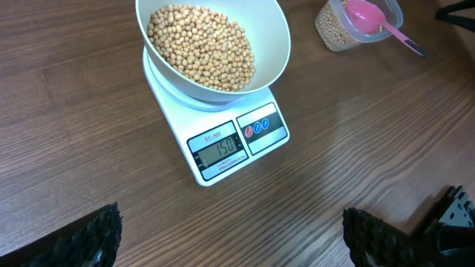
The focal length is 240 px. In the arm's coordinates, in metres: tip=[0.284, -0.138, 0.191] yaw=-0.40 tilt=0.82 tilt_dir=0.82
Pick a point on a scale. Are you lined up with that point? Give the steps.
Scale: pixel (226, 132)
Going straight down, the gripper lands at: (175, 211)
Gap right in the picture ≈ 0.054 m
Gap up in the picture ≈ 0.097 m
Picture right, in the arm's axes = (cos(yaw), sin(yaw)) = (cos(-0.40), sin(-0.40)) = (0.921, -0.389)
Picture up, in the arm's axes = (-sin(yaw), cos(yaw)) = (0.389, 0.921)
Move = gap right × picture right + gap up × picture up = 0.054 × (0.921, -0.389) + 0.097 × (0.389, 0.921) = (0.087, 0.068) m
New position = tip + move = (0.284, -0.138) + (0.087, 0.068) = (0.371, -0.070) m
Distance to move = √(0.087² + 0.068²) = 0.110 m
Lined up (within 0.02 m)? 0.110 ≥ 0.02, so no
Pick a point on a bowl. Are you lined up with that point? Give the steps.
Bowl: pixel (257, 15)
Going straight down, the gripper lands at: (175, 211)
Gap right in the picture ≈ 0.072 m
Gap up in the picture ≈ 0.238 m
Picture right, in the arm's axes = (cos(yaw), sin(yaw)) = (cos(-0.40), sin(-0.40)) = (0.921, -0.389)
Picture up, in the arm's axes = (-sin(yaw), cos(yaw)) = (0.389, 0.921)
Move = gap right × picture right + gap up × picture up = 0.072 × (0.921, -0.389) + 0.238 × (0.389, 0.921) = (0.159, 0.191) m
New position = tip + move = (0.284, -0.138) + (0.159, 0.191) = (0.443, 0.053) m
Distance to move = √(0.159² + 0.191²) = 0.249 m
Lined up (within 0.02 m)? 0.249 ≥ 0.02, so no
